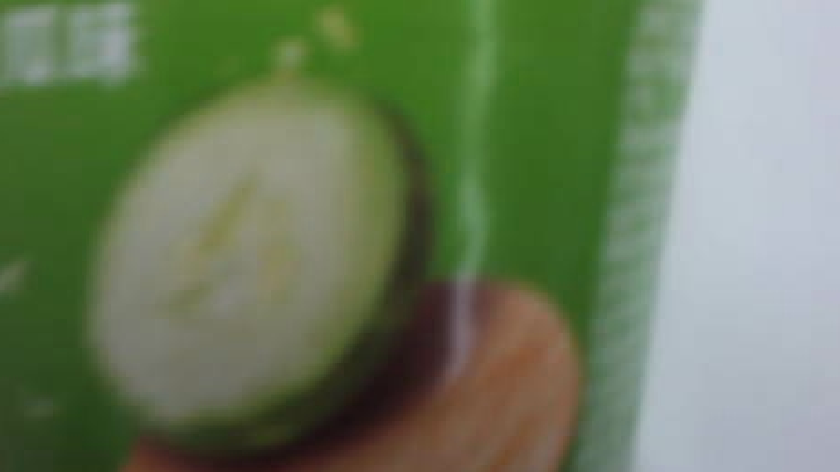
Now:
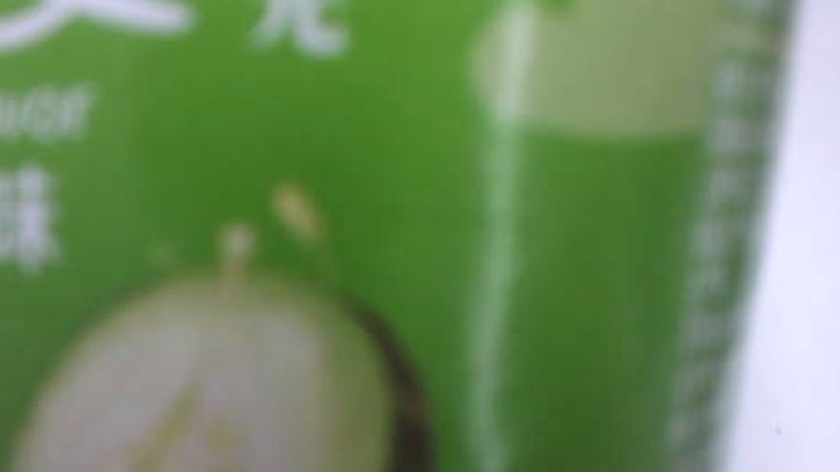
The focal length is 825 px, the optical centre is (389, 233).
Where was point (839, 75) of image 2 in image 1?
out of view
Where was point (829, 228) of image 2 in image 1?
out of view
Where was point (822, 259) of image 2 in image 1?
out of view
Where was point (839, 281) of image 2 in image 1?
out of view
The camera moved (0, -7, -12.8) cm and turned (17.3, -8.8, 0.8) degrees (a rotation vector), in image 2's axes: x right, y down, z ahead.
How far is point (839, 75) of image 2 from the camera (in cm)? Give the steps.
In image 1: out of view, so can't triangulate
Estimated depth ≈ 22.4 cm
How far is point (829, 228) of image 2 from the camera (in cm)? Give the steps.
In image 1: out of view, so can't triangulate
Estimated depth ≈ 22.2 cm
